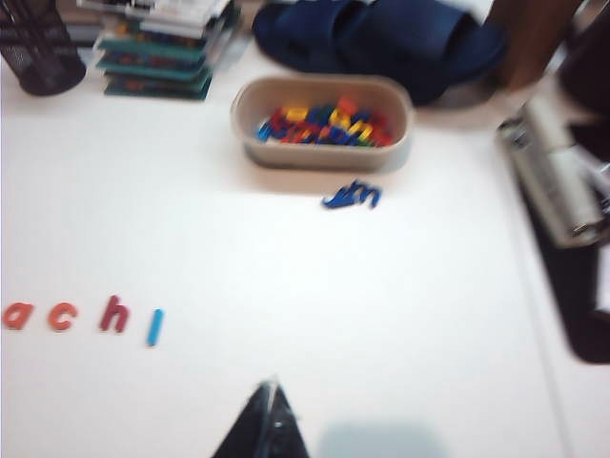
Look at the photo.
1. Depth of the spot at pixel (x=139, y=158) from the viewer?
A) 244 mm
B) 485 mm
B) 485 mm
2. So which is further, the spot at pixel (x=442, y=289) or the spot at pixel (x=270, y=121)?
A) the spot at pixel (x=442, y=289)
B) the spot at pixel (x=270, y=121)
B) the spot at pixel (x=270, y=121)
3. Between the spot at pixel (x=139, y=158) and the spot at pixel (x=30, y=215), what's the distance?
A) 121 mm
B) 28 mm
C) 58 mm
A) 121 mm
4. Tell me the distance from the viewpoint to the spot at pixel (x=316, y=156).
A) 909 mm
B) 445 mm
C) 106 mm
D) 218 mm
B) 445 mm
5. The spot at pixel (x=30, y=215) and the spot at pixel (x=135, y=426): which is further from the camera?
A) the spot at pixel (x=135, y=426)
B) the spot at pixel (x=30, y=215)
B) the spot at pixel (x=30, y=215)
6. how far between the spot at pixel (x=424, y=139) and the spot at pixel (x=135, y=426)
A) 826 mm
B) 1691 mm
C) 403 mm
C) 403 mm
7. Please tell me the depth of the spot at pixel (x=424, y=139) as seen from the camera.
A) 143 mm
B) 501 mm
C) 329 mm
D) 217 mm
B) 501 mm
